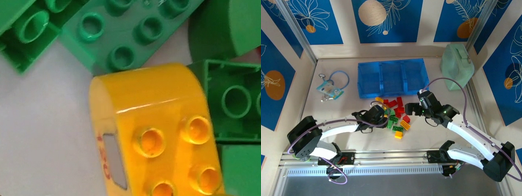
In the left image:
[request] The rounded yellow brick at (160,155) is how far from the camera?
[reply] 9.0 centimeters
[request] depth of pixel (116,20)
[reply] 10.7 centimeters
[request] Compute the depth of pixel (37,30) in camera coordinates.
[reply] 9.8 centimeters
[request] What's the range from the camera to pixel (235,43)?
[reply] 10.9 centimeters
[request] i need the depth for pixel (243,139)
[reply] 11.8 centimeters
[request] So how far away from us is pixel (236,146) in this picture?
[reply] 10.8 centimeters
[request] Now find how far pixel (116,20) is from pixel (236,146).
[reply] 6.3 centimeters
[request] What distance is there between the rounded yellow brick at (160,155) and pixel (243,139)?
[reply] 4.5 centimeters
